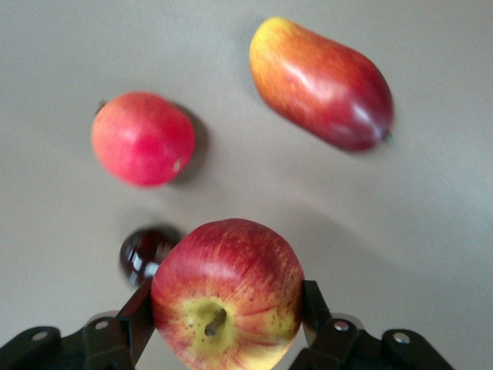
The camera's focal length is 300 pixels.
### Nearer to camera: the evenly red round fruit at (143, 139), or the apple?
the apple

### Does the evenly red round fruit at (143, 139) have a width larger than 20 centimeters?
no

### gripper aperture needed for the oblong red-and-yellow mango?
6.1 centimeters

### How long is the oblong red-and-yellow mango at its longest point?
11.4 centimeters

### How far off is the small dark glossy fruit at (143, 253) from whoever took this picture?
26.2 centimeters

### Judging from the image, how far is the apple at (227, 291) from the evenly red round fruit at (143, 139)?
14.2 centimeters

